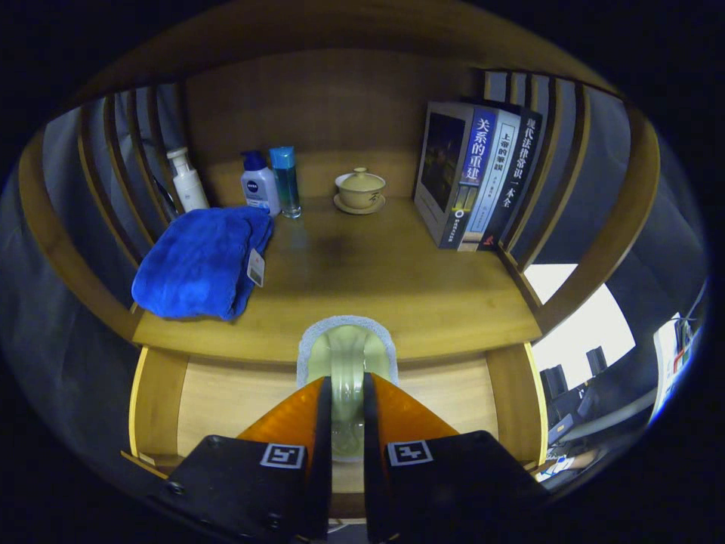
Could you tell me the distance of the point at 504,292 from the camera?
1.021ft

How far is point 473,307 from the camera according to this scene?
0.291 m

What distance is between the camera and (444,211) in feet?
1.126

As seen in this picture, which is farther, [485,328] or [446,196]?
[446,196]

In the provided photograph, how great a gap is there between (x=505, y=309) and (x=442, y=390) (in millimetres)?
167

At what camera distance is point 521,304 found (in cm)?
29.4

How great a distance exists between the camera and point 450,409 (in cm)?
29.8

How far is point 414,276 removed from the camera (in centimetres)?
32.9

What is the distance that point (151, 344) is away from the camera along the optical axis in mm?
221

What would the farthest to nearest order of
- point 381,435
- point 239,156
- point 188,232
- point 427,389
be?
1. point 239,156
2. point 427,389
3. point 188,232
4. point 381,435

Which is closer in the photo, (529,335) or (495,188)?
(529,335)

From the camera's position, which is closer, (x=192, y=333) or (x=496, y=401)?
(x=192, y=333)

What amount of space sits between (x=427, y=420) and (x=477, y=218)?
323mm

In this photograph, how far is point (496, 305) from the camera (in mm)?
294

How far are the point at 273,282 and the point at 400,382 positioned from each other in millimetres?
249

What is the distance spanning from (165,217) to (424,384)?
51.3 centimetres

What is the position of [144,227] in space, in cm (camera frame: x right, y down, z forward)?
(-31.3, -8.1, 24.9)

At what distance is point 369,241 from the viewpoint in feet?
1.259

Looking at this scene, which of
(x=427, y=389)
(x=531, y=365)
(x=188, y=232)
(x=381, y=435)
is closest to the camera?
(x=381, y=435)

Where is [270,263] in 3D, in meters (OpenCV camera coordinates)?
(-0.131, -0.015, 0.339)

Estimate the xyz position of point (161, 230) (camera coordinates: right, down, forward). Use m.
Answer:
(-0.317, -0.080, 0.292)

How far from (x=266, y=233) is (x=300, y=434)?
1.079ft

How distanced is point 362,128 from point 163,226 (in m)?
0.393
